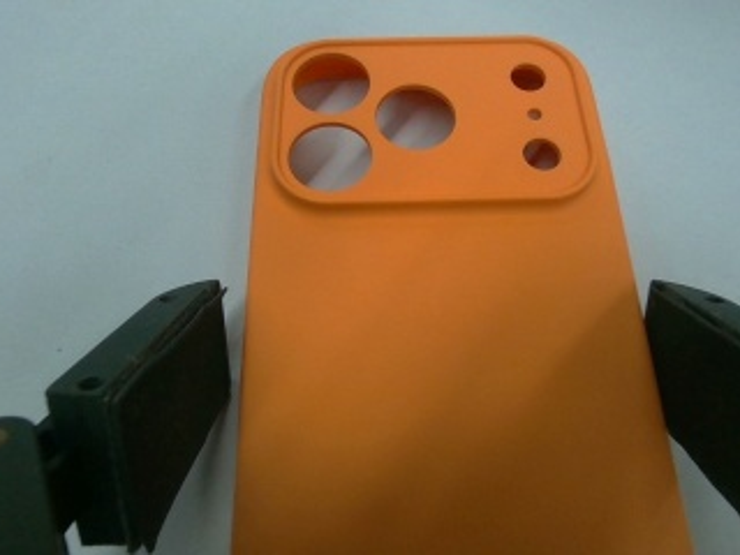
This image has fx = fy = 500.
(1) So how far away from us is the spot at pixel 146,218 in this picture, in cm?
Solution: 11.4 cm
(2) Is the spot at pixel 509,341 in excess of 4 cm from the lens?
Solution: Yes
(3) How far does the spot at pixel 234,33 lie from the point of view of this shot, in cm?
Solution: 13.3 cm
(4) Tell me the distance between the spot at pixel 385,40 and the spot at pixel 701,422. I need it in cm.
Solution: 9.0 cm
(5) Checking: how far is the spot at pixel 385,40 from my camera right now, in cm?
Solution: 10.4 cm
